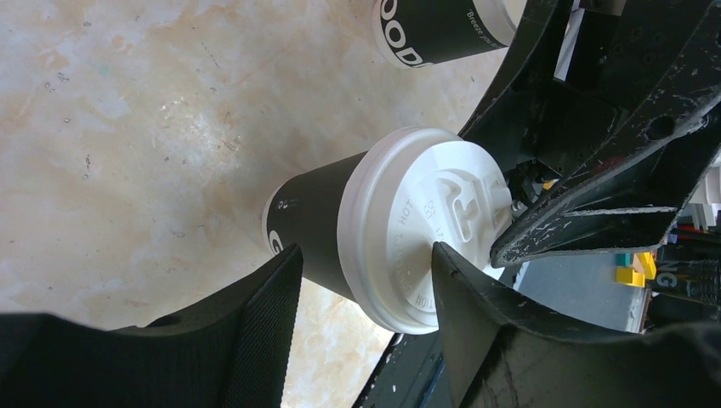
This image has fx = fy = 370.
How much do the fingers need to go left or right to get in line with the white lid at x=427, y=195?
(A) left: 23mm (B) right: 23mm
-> B
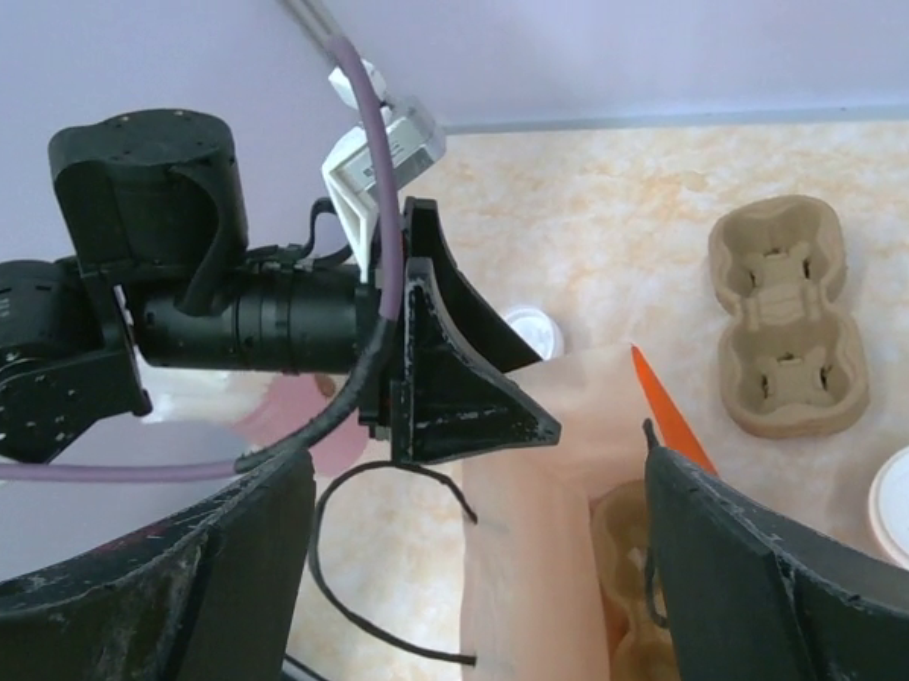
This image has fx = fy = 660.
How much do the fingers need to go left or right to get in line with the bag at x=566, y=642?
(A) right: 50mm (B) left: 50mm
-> A
